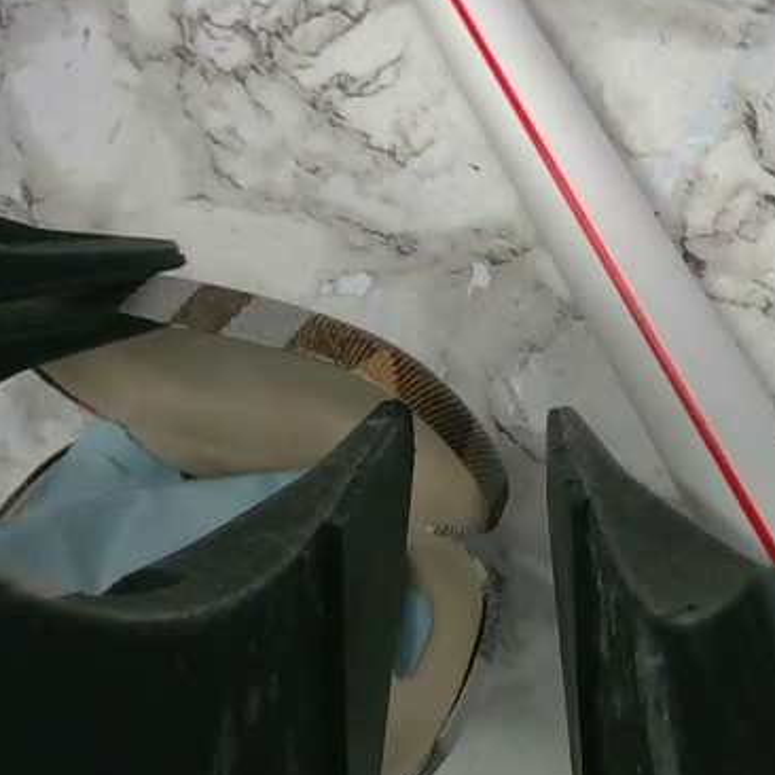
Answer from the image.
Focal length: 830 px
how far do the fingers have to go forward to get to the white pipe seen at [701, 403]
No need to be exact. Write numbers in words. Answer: one centimetre
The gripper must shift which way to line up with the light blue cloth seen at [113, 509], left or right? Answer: left
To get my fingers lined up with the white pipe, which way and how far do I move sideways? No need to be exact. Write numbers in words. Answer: right: four centimetres
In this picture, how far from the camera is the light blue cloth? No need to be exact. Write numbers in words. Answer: twenty centimetres
